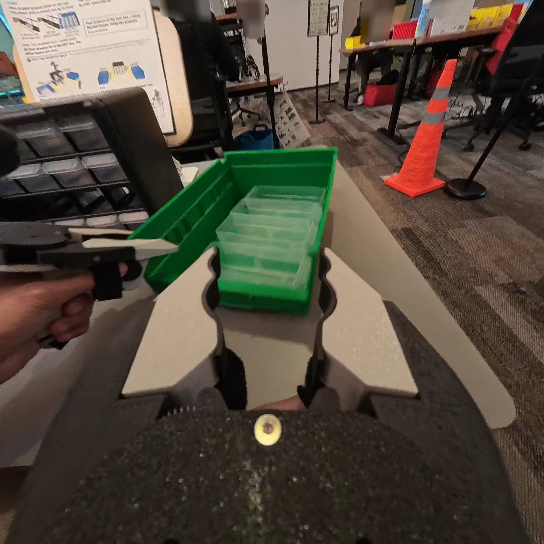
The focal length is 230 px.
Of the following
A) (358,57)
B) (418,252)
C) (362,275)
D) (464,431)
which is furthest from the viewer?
(358,57)

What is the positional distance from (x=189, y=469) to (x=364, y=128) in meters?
3.59

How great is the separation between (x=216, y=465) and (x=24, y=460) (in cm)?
29.1

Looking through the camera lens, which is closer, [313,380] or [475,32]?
[313,380]

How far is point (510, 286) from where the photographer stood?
1.01 meters

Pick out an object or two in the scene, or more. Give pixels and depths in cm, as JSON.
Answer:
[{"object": "bin", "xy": [188, 212], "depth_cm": 33.5}, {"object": "drawers", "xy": [271, 232], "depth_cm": 35.2}, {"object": "orange cone", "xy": [424, 147], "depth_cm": 148.6}, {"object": "black drawer cabinet", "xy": [88, 165], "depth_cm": 32.9}]

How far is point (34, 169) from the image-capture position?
33.5 cm

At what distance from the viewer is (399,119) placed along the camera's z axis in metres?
3.01

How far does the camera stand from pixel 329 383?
0.07m

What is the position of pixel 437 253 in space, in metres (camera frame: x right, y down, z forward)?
(0.879, -0.100, 1.209)

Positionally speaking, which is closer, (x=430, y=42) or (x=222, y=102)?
(x=222, y=102)

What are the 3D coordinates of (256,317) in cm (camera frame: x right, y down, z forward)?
(-1.9, 5.7, 28.2)

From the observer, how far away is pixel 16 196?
1.199ft

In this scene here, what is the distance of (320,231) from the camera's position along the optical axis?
0.735 ft

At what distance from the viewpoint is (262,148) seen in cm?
216.0

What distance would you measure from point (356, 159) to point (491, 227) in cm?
130.1

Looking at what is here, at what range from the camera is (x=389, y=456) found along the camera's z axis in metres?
0.04

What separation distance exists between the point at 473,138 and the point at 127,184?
2.76 meters
